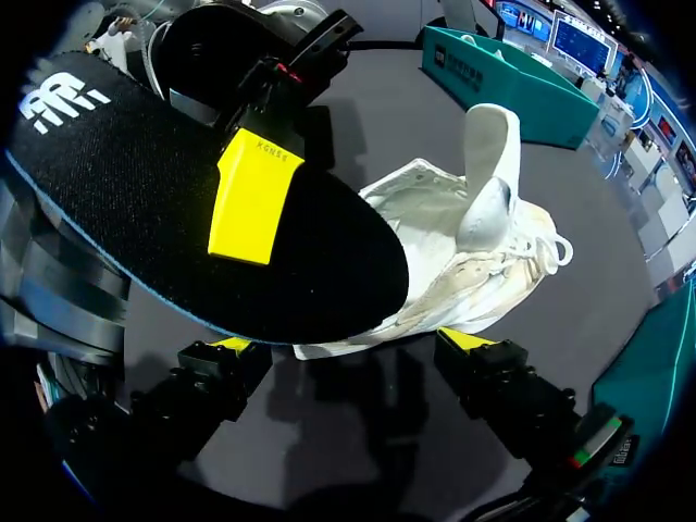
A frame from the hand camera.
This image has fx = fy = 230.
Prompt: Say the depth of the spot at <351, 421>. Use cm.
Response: Around 15.6 cm.

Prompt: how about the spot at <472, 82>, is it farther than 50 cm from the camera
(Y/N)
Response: N

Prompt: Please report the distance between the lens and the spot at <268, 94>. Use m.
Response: Somewhere near 0.076 m.

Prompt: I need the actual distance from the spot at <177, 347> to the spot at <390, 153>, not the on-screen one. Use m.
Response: 0.364 m or so.

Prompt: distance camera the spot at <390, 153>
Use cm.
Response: About 29.5 cm.

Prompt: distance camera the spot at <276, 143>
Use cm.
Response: Around 6.7 cm.

